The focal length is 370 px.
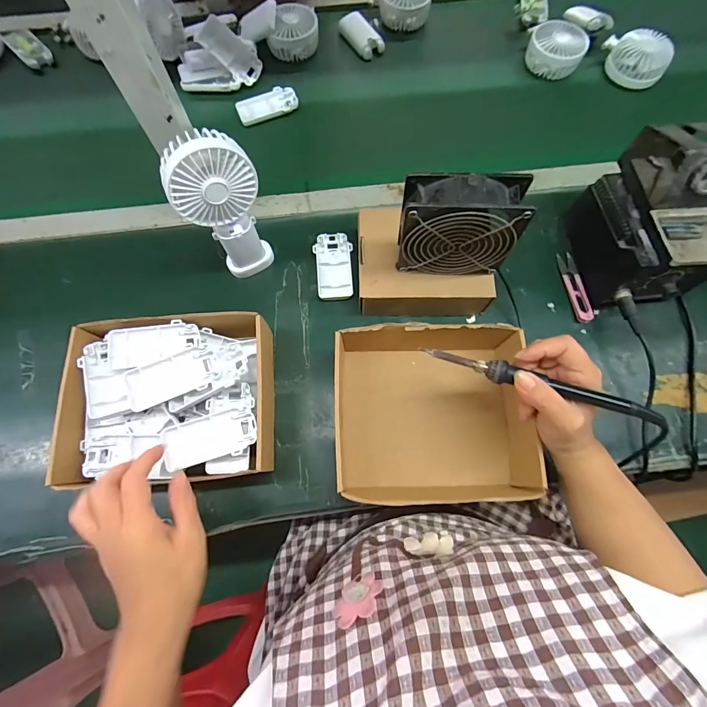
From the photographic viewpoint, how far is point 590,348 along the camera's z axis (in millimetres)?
479

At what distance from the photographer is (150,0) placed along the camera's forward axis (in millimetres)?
571

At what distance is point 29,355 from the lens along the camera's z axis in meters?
0.468

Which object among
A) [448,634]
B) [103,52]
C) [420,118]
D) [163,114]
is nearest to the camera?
[448,634]

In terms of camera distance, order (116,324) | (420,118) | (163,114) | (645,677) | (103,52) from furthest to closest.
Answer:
(420,118) → (116,324) → (163,114) → (103,52) → (645,677)

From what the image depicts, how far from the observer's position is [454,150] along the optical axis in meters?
0.546

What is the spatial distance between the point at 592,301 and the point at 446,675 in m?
0.454

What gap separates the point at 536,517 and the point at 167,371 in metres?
0.470

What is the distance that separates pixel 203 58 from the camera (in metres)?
0.579

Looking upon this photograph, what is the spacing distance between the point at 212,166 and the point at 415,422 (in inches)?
13.93

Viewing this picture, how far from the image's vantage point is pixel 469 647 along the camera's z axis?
0.229m

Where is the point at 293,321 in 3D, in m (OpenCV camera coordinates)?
(-0.078, -0.042, 0.485)

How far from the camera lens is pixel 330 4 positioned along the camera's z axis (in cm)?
64.7

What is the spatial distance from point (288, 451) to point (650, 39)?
2.665ft

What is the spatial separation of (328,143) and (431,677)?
0.650m

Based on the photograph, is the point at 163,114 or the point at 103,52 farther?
the point at 163,114

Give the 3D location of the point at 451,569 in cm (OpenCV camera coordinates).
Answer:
(7.1, 15.6, 26.6)

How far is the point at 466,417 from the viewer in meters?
0.456

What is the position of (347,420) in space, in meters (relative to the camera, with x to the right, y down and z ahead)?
(-0.008, 0.081, 0.446)

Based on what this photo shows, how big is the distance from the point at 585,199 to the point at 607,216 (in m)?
0.051

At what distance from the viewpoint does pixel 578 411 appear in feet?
1.057

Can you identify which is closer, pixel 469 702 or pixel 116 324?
pixel 469 702

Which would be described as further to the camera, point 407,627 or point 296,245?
point 296,245
